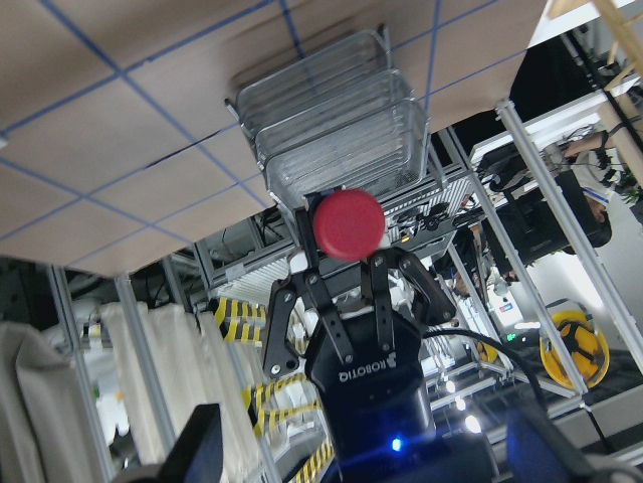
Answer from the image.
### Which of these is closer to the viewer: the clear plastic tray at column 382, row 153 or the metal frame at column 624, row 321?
the clear plastic tray

